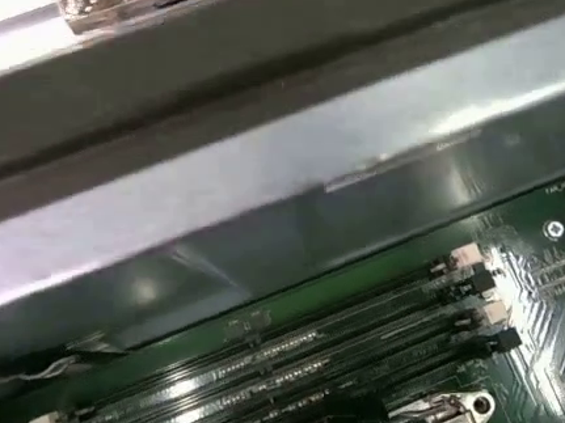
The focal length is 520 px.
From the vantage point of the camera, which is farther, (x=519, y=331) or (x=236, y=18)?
(x=519, y=331)

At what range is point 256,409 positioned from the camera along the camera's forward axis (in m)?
0.18

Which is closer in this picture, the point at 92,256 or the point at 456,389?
the point at 92,256

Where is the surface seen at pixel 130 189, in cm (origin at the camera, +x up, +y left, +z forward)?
(0.2, 1.2, 4.4)

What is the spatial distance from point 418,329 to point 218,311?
7.2 cm

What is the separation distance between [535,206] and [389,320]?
0.07m

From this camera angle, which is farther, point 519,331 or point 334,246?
point 519,331

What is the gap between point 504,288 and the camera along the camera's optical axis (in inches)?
7.31

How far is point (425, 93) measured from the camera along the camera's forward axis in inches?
1.74

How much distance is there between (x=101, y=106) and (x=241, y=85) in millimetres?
12

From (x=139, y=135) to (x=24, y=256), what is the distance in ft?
0.04

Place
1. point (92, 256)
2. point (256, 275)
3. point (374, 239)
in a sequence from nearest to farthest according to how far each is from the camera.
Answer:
point (92, 256) → point (256, 275) → point (374, 239)

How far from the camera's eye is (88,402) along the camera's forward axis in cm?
18.4

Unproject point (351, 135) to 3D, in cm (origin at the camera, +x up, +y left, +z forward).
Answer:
(0.6, -0.6, 4.4)

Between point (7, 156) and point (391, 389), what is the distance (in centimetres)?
16.1

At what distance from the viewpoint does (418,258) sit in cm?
18.8

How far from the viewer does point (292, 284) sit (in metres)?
0.19

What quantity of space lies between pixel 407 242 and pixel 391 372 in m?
0.05

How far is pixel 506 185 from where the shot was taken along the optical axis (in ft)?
0.55

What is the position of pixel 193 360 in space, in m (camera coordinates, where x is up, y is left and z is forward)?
(-0.053, 0.031, 0.186)

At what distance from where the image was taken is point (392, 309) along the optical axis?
0.605 ft

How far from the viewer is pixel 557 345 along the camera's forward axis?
18.0 cm

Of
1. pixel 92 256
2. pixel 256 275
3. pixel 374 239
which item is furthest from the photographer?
pixel 374 239
